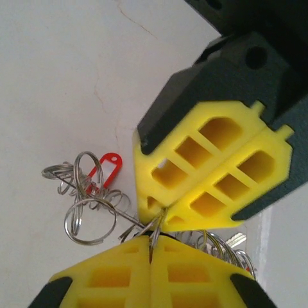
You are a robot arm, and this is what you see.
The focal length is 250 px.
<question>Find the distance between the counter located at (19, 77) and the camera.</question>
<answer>roughly 290 millimeters</answer>
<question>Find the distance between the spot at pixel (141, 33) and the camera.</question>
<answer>roughly 307 millimeters</answer>
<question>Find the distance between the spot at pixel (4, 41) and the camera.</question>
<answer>roughly 305 millimeters</answer>
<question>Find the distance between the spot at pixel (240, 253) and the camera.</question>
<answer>roughly 232 millimeters</answer>
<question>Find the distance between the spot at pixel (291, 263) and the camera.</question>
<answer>roughly 232 millimeters</answer>
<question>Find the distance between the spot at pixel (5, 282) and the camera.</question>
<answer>roughly 227 millimeters</answer>
